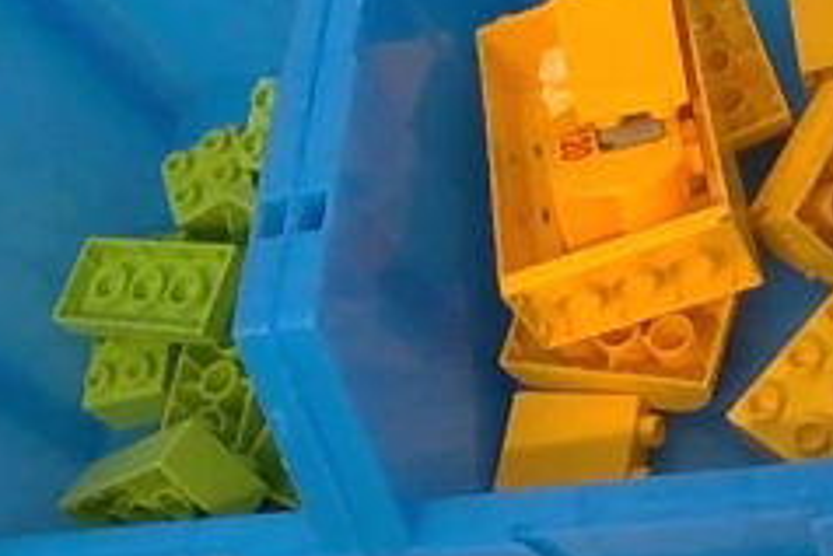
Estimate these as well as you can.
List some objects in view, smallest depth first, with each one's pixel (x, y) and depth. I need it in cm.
1. orange toy brick: [670, 361]; 37.6 cm
2. green toy brick: [183, 470]; 38.1 cm
3. orange toy brick: [551, 438]; 38.3 cm
4. green toy brick: [211, 382]; 43.6 cm
5. green toy brick: [173, 288]; 43.8 cm
6. green toy brick: [127, 379]; 44.6 cm
7. green toy brick: [211, 183]; 47.6 cm

